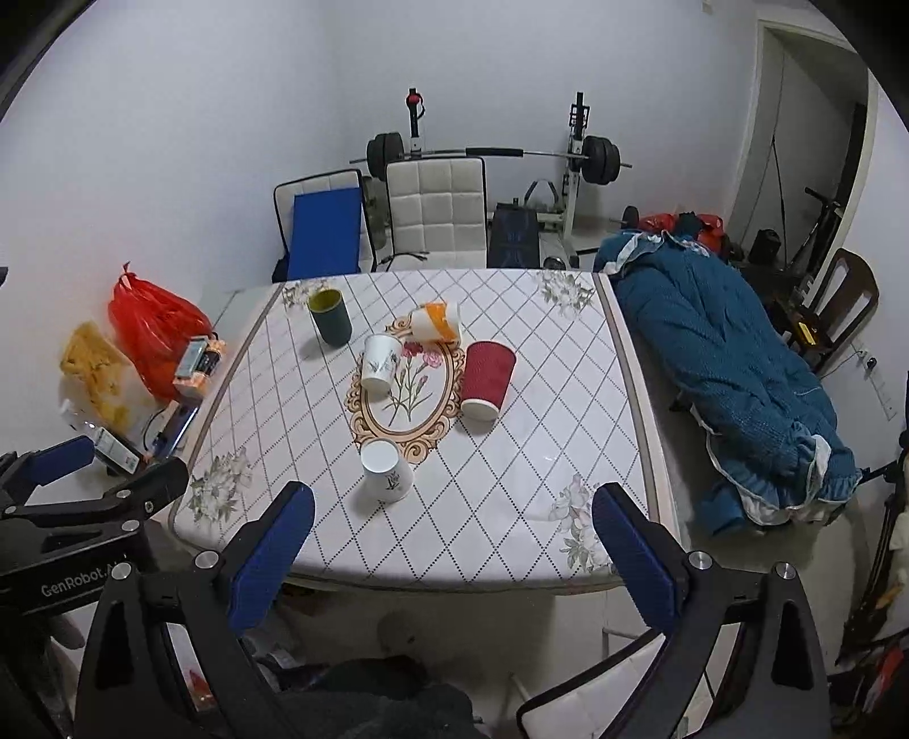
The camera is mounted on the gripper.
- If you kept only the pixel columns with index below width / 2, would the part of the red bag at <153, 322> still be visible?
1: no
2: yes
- 2: yes
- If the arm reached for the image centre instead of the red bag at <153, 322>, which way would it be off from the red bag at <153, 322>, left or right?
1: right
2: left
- 1: right
